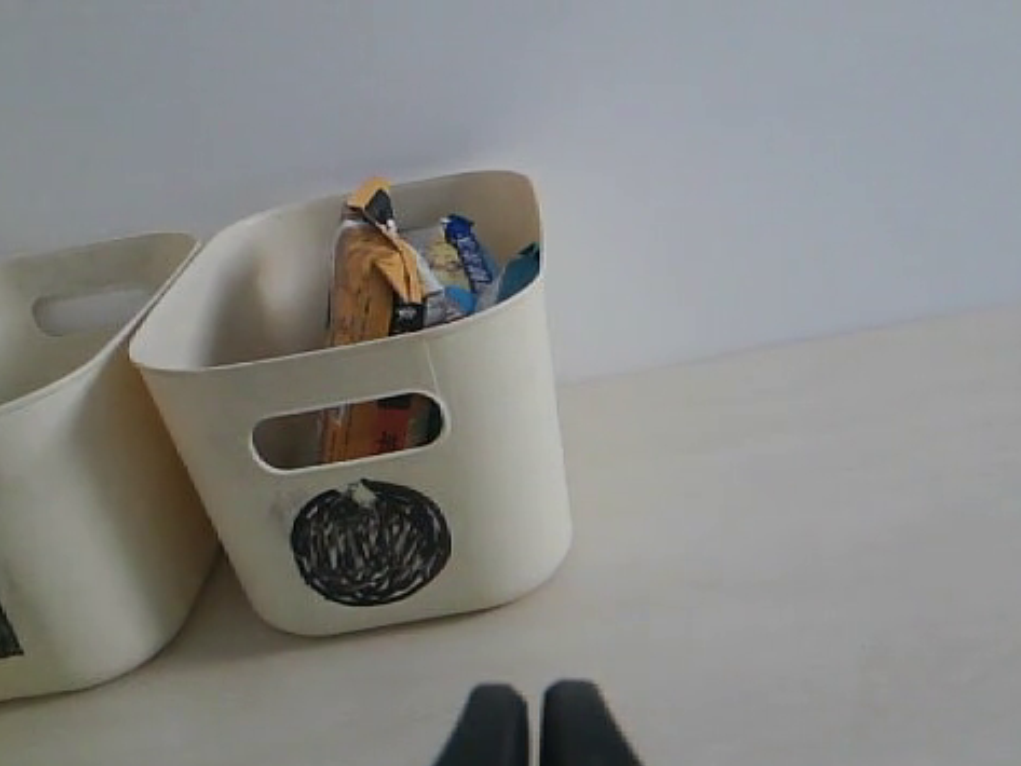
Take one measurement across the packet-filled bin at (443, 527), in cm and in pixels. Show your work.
True size: about 16.0 cm
Edges: (176, 441), (553, 377)
Size in the image = sqrt((553 - 176)^2 + (441 - 377)^2) = 382 px
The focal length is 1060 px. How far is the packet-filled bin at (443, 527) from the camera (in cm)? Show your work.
Distance from the camera = focal length * true size / size in the image = 1060 * 16.0 / 382 = 44.4 cm
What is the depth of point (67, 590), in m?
0.460
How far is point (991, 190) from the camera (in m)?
0.644
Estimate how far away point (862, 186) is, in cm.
63.8
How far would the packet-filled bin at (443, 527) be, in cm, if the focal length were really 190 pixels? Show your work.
Distance from the camera = focal length * true size / size in the image = 190 * 16.0 / 382 = 8.0 cm
